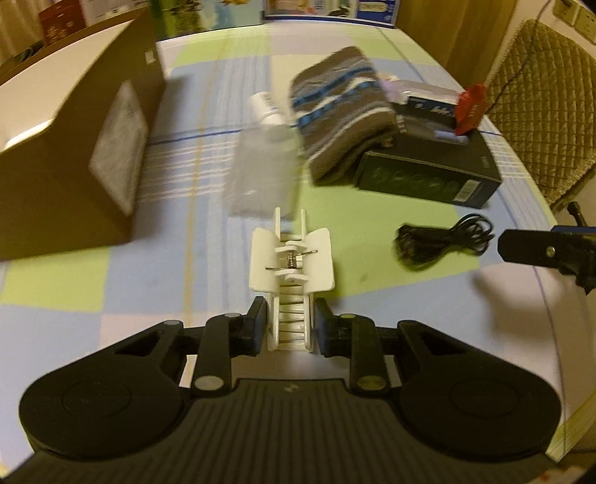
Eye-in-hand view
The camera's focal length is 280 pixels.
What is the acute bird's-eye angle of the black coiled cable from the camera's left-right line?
12°.

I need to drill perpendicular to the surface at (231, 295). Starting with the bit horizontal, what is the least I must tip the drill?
90°.

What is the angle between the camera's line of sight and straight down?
28°.

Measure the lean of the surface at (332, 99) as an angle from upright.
46°.

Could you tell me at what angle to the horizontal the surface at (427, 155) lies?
3°.

